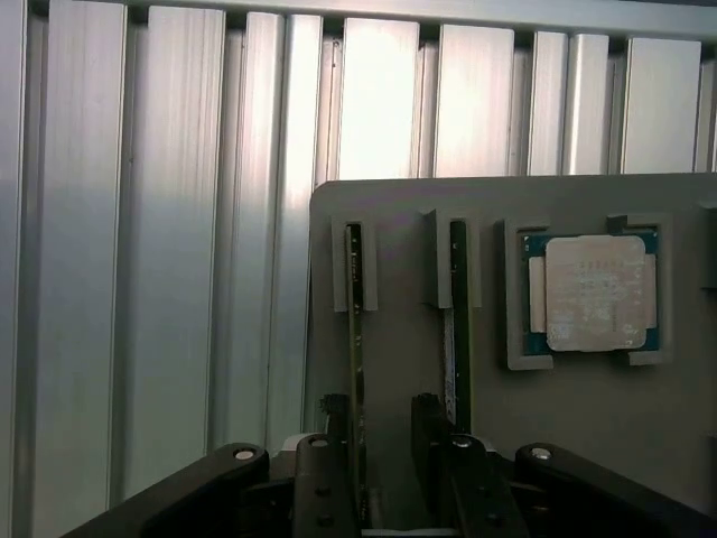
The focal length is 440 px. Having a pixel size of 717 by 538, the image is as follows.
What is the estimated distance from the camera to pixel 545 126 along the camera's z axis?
18.3 centimetres

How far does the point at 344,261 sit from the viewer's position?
15.3 centimetres

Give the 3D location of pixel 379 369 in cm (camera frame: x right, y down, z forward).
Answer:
(0.9, 3.7, 17.2)

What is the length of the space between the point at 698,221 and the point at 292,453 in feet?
0.597

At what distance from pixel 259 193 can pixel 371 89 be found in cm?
6.3

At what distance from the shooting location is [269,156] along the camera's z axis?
180 mm

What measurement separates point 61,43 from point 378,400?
19.1 cm

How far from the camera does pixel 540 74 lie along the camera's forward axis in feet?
0.599

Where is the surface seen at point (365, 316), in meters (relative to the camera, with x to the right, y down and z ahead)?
(0.003, 0.016, 0.171)

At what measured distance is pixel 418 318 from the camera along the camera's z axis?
172 millimetres

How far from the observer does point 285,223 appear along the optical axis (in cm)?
17.9

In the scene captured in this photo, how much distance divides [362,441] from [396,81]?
143mm

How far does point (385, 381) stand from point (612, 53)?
16.7cm

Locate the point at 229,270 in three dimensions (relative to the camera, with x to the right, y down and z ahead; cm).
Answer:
(-5.2, -0.2, 18.0)

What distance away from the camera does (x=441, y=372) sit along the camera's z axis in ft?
0.566

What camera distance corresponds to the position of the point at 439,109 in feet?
0.594

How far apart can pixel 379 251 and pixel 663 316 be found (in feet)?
0.363

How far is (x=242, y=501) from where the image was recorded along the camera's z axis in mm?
92
